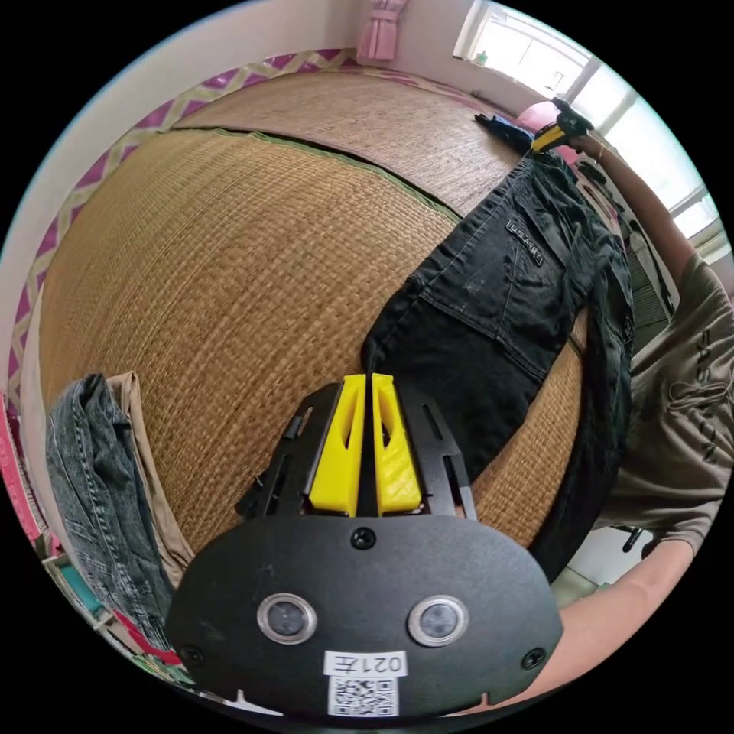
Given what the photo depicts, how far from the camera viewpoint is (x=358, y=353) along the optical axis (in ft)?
0.842

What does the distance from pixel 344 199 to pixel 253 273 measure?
0.640 feet

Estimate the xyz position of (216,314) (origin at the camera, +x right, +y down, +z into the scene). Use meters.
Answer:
(-0.214, -0.082, 0.247)

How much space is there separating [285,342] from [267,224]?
0.207m

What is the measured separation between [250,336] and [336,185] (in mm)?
303

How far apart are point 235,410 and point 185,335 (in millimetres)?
143

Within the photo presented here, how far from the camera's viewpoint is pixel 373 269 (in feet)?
0.894

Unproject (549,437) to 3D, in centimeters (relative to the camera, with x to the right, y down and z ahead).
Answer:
(30.1, 10.7, 27.6)

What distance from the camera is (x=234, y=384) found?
240 mm

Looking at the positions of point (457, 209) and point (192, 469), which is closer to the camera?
point (192, 469)

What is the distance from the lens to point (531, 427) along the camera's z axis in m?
0.272

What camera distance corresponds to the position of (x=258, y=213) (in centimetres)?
27.0

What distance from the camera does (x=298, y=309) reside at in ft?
0.848

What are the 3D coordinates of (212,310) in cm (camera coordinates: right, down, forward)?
(-22.3, -9.0, 24.7)

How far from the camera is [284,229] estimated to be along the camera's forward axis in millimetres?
268

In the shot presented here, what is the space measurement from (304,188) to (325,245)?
154 mm

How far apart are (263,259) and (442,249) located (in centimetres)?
26.7

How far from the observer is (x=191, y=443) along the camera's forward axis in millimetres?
223

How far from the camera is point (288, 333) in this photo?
0.833ft
